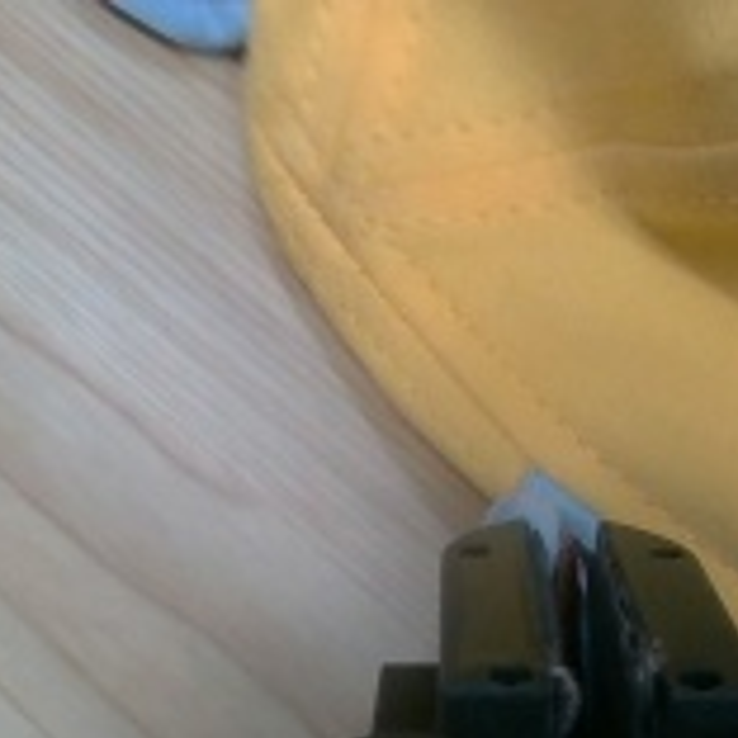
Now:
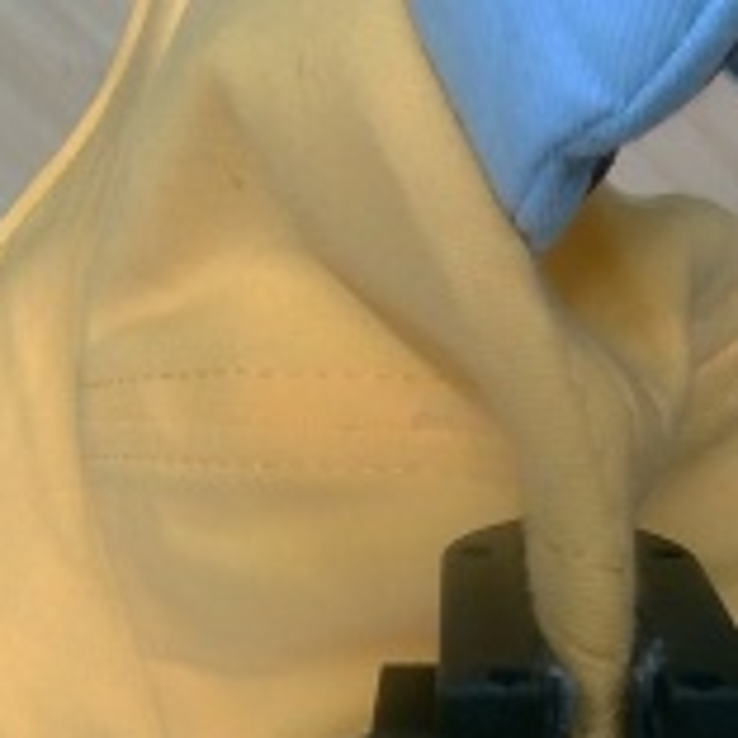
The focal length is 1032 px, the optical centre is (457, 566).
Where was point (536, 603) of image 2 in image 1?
moved
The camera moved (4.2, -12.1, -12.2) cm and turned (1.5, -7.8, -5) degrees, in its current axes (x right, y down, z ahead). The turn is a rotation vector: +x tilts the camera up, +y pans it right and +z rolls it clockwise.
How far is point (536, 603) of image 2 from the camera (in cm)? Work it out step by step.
In image 1: it moved, so can't triangulate
Depth: about 9.1 cm
